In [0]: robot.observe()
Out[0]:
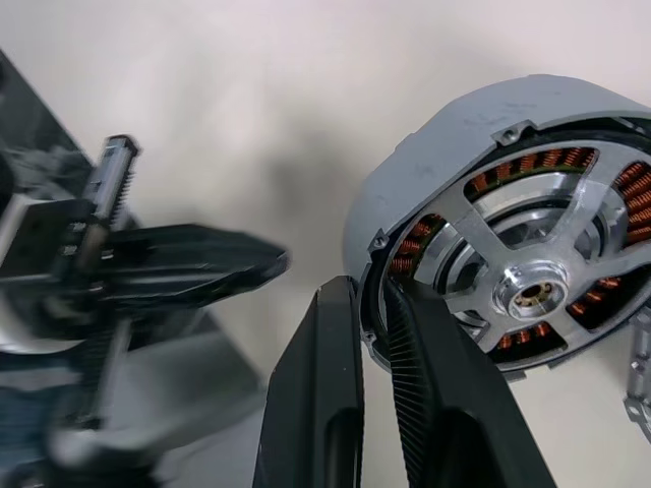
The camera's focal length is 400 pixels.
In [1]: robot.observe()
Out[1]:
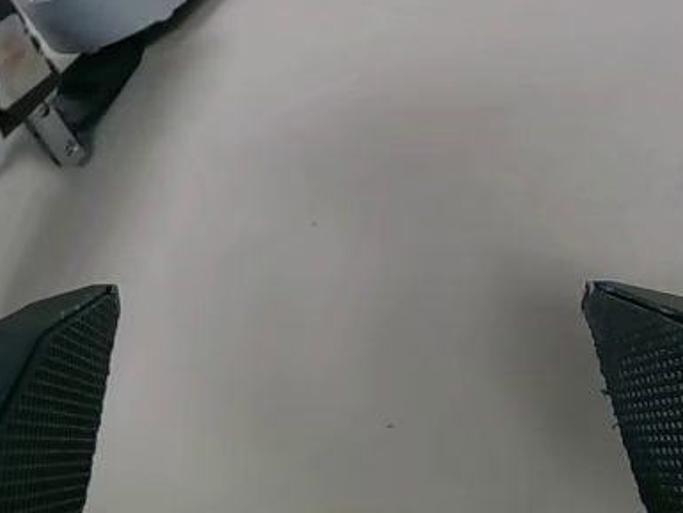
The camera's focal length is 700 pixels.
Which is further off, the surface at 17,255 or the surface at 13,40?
surface at 17,255
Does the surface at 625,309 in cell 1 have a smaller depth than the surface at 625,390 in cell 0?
yes
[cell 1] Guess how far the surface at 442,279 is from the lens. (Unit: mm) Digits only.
165
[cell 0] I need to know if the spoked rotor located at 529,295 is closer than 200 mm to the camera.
yes
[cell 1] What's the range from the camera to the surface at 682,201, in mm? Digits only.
147
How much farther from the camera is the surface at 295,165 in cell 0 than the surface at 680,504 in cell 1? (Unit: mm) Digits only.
156
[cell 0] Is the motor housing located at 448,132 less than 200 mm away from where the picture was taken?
yes
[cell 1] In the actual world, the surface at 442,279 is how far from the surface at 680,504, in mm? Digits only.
87
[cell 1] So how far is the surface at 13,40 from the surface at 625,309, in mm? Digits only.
215
